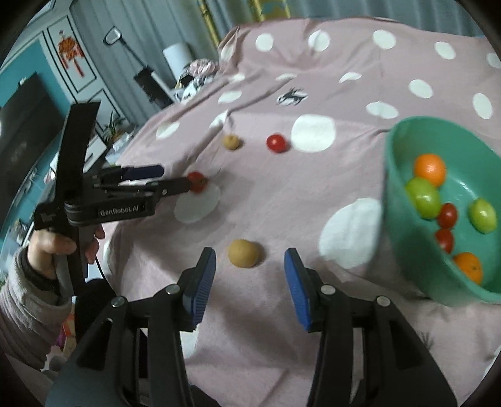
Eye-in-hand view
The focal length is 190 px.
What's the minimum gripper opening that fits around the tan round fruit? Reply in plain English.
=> The tan round fruit has a width of 1.1 inches.
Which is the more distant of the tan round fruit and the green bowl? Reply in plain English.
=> Checking the tan round fruit against the green bowl, the farther from the camera turns out to be the tan round fruit.
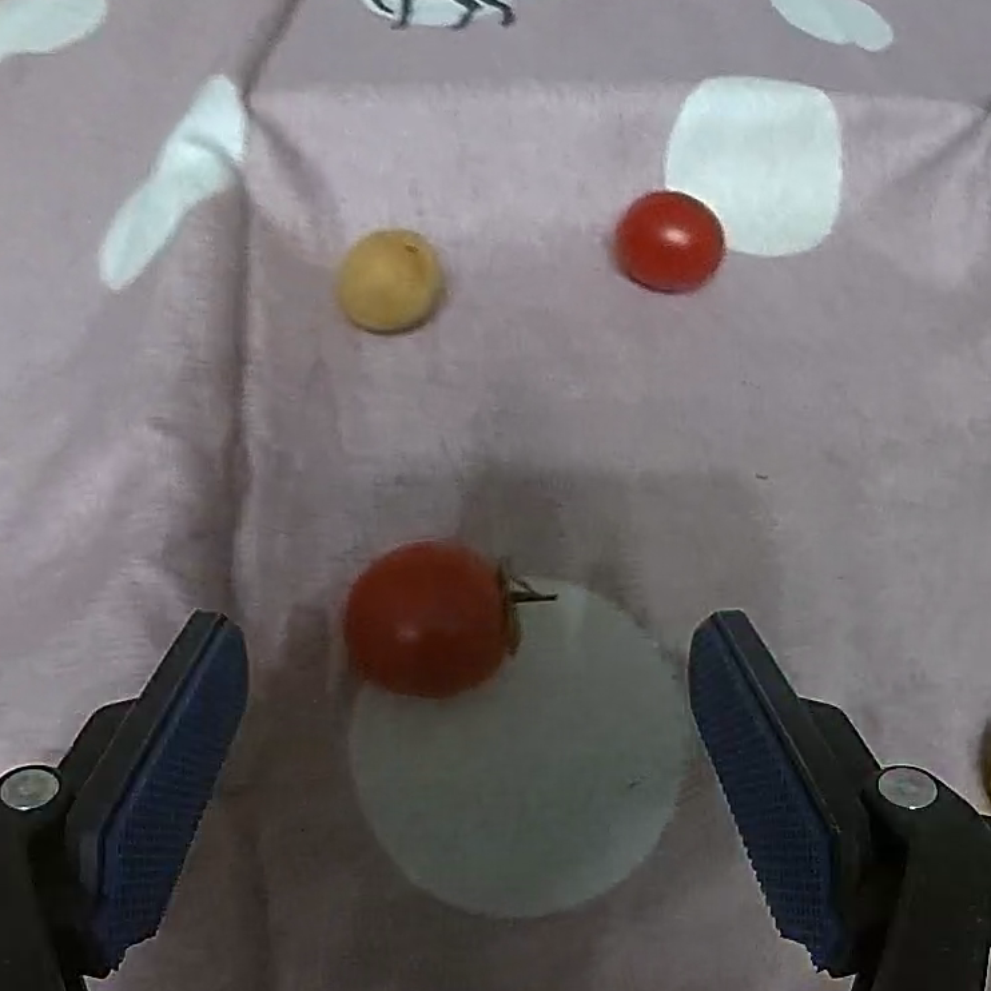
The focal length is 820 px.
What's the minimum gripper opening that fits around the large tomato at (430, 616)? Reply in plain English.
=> The large tomato at (430, 616) has a width of 1.3 inches.
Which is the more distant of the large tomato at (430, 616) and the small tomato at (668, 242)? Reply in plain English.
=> Checking the large tomato at (430, 616) against the small tomato at (668, 242), the farther from the camera turns out to be the small tomato.
